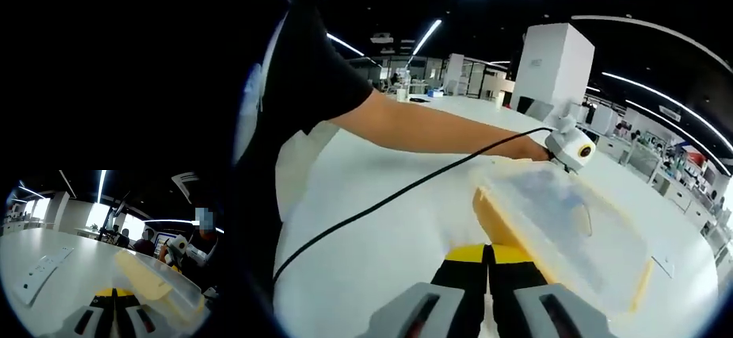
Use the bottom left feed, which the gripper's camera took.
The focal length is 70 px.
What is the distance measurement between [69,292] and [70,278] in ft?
0.131

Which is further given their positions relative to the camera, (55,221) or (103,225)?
(55,221)

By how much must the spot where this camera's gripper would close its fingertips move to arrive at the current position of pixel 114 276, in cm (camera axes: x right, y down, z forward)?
(0.7, 1.5, 8.3)

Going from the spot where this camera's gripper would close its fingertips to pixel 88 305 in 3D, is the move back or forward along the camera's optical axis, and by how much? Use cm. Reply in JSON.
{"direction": "back", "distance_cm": 3.5}

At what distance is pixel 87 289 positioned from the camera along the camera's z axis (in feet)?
0.404

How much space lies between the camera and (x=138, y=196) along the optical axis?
7.721ft

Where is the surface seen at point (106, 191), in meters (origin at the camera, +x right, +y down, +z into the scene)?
(-0.328, -3.071, 2.666)

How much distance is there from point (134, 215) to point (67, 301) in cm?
570.6

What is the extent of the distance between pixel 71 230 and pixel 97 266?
5.070m

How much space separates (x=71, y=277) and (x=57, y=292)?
5.5cm

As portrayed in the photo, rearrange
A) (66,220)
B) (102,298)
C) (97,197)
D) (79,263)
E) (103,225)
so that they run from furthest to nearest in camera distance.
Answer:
(66,220), (97,197), (103,225), (79,263), (102,298)

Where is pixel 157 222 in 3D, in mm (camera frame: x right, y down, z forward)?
(3120, -2238, 4238)

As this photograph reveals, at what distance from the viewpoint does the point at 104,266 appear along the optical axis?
0.244m

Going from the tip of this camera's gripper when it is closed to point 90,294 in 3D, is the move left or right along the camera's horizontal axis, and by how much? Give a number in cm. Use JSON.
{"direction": "left", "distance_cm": 3.9}

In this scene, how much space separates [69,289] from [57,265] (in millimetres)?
83

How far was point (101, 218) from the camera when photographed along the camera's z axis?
449.4cm

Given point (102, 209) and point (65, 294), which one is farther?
point (102, 209)

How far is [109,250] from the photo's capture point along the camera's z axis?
0.492 m

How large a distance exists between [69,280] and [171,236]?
20.796 feet

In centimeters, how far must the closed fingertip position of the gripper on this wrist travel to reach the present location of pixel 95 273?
7.9

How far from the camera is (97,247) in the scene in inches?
17.96

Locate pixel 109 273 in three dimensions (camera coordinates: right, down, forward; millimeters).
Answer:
(-10, 58, 213)

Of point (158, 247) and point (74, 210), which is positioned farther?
point (158, 247)

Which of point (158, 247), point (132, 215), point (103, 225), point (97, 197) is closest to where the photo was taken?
point (103, 225)

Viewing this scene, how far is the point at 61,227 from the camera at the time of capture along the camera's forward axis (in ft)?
12.785

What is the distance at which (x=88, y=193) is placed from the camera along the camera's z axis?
297.8 cm

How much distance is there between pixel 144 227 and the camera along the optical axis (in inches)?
213.36
